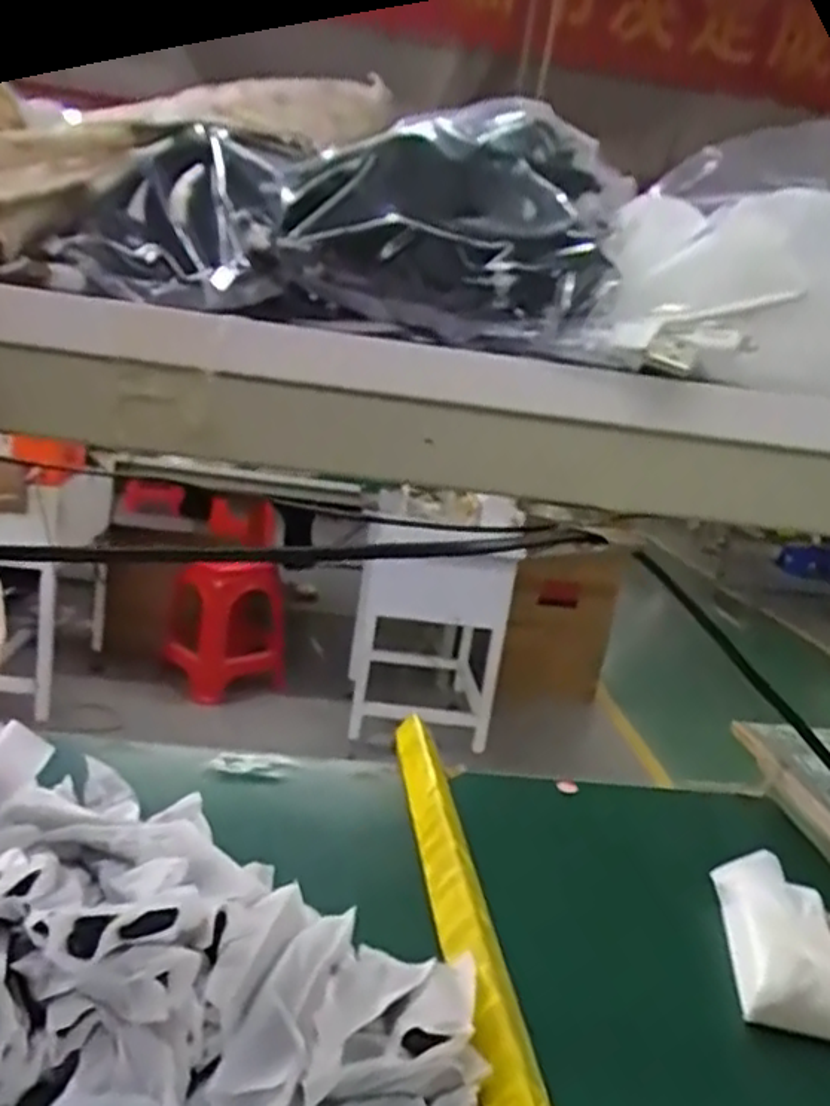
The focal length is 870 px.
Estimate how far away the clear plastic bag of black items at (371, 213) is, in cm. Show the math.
Edge pixels: (45, 243), (609, 309)
True size: about 21.3 cm
Apparent size = sqrt((609 - 45)^2 + (309 - 243)^2) = 568 px
Distance = focal length * true size / apparent size = 870 * 21.3 / 568 = 32.6 cm
